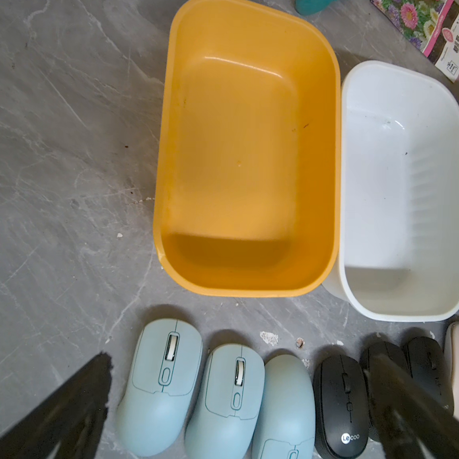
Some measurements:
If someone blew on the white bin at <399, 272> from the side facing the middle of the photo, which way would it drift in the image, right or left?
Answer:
Right.
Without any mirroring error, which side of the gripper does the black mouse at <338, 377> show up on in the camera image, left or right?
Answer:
Right.
